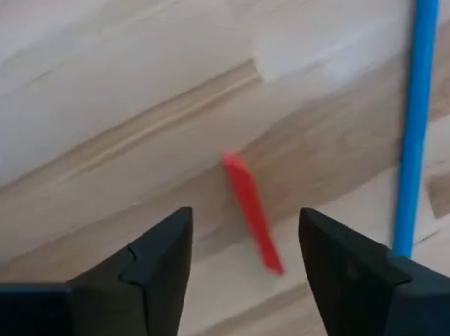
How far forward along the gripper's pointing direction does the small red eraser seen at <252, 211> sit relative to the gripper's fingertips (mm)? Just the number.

17

